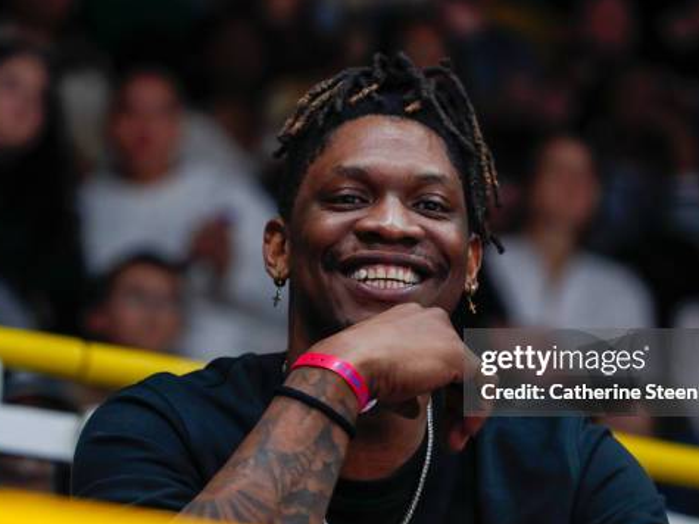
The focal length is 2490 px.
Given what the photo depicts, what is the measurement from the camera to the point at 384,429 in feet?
11.9

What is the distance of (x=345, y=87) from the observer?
377cm

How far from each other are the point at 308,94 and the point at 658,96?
6.87 meters

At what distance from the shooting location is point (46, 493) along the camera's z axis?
444 cm

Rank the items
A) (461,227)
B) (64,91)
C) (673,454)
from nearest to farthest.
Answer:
1. (461,227)
2. (673,454)
3. (64,91)

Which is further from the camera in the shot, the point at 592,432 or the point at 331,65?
the point at 331,65

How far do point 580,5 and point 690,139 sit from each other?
142cm

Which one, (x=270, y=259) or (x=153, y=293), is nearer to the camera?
(x=270, y=259)

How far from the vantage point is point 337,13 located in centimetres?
1009

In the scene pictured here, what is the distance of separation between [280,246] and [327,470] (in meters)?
0.78

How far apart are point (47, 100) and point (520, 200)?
2020 millimetres

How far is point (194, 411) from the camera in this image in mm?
3525

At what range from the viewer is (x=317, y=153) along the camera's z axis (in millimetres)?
3729

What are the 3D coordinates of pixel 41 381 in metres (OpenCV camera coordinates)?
(-0.60, 0.23, 4.88)

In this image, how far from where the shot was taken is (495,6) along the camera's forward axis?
11372mm

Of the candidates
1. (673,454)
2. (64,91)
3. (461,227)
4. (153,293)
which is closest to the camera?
(461,227)

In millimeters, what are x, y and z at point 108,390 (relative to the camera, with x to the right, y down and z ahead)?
(-563, 301, 5824)

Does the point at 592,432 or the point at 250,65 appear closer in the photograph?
the point at 592,432

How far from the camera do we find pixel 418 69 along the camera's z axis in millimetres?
3837

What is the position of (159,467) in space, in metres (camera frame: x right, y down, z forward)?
(-0.25, 0.27, 3.30)

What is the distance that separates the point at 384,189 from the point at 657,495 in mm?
602

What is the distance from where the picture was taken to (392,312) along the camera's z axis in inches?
133

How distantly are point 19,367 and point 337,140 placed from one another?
0.89 m
